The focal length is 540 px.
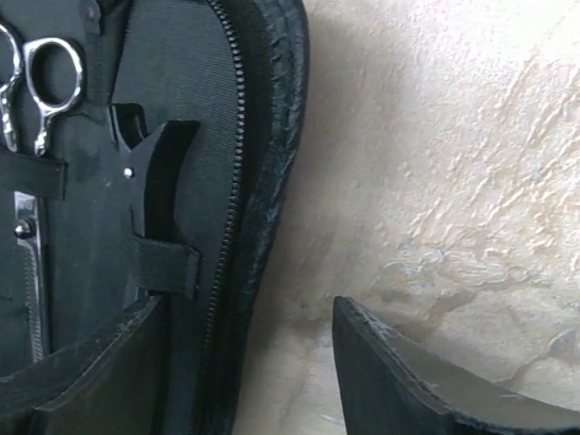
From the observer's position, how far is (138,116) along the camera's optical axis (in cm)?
17.3

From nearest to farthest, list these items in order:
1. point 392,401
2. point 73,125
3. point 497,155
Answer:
point 392,401 → point 497,155 → point 73,125

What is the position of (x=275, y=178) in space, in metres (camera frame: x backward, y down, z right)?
(-0.148, -0.011, -0.004)

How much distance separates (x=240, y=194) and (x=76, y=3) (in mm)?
99

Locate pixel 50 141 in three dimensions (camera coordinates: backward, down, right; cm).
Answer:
(-20.2, -2.9, -9.3)

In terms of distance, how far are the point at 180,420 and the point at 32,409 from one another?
12.5 centimetres

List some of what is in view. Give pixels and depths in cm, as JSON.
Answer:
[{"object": "open black zip case", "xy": [91, 79], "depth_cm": 18.7}, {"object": "black clip", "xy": [144, 181], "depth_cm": 16.0}]

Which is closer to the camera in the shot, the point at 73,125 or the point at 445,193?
the point at 445,193

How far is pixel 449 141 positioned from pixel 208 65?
72 millimetres

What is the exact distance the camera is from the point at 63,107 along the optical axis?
0.630 ft

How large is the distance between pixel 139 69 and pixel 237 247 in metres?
0.071

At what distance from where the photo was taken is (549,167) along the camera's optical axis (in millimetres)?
136

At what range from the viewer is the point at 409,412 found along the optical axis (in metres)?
0.075

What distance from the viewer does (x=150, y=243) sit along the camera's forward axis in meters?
0.165

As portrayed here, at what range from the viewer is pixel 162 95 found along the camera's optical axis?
170 mm

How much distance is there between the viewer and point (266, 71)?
0.143 meters

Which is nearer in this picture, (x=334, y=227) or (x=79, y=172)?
(x=334, y=227)

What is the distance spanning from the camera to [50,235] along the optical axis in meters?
0.211
